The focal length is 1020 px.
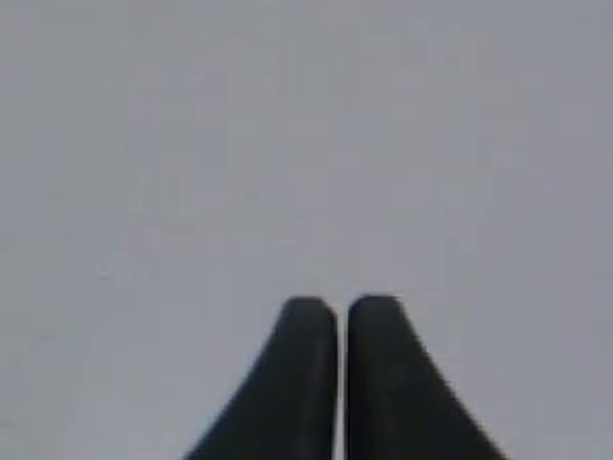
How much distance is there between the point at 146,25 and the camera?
2.126ft

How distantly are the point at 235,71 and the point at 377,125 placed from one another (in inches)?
3.85

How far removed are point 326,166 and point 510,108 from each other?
120mm

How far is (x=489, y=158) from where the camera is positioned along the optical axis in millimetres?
604

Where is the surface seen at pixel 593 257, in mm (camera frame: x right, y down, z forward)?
(168, 16, 599)

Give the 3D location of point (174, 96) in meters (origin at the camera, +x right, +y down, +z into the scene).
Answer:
(-0.084, -0.085, 0.653)

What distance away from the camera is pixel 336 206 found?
0.639m

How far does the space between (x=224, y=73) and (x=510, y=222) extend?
7.88 inches

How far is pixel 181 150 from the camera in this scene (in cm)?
66.0

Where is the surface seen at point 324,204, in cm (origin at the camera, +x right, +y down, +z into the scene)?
(1.1, -1.6, 64.1)

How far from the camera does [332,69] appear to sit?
2.038 feet

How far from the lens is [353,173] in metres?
0.631

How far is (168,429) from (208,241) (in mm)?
129

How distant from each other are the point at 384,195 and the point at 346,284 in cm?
6.2

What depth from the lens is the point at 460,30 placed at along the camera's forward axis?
0.592m

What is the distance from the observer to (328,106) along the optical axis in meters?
0.627

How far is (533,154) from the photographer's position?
0.596 m

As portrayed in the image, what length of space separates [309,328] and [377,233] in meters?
0.527
